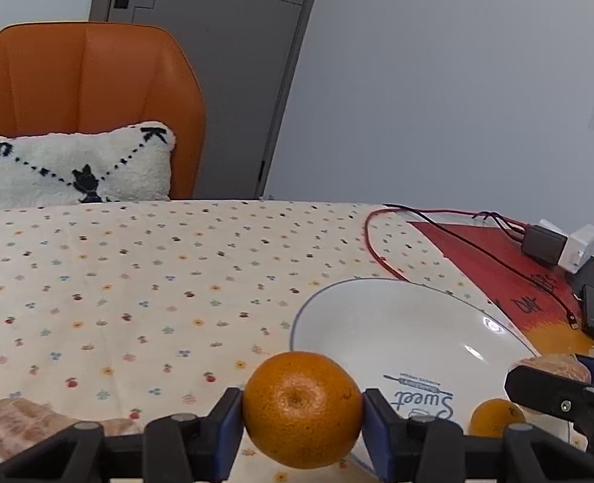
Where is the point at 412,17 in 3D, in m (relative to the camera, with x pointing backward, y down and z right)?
(-1.229, -0.709, 0.351)

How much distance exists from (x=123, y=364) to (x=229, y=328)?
84 mm

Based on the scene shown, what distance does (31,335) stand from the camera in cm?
25.5

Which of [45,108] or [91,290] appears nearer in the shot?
[91,290]

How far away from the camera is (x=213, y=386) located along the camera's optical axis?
10.35 inches

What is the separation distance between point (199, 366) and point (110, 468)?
192 mm

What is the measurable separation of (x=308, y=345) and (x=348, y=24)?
153.4 centimetres

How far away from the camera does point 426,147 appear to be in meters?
1.218

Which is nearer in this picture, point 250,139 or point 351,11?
point 351,11

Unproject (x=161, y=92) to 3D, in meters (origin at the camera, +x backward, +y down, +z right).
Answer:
(-0.782, -0.286, -0.254)

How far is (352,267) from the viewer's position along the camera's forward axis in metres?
0.438

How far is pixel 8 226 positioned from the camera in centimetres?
35.7

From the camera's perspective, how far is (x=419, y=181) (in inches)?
49.08

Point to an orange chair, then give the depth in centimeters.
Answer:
[83, 95], 74.9 centimeters

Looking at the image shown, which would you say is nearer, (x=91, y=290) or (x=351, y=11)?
(x=91, y=290)

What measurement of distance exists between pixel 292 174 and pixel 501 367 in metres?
1.631

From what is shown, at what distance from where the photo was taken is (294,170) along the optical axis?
6.155 ft

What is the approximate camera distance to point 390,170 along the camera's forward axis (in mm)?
1352

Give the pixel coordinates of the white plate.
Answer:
[371, 312]
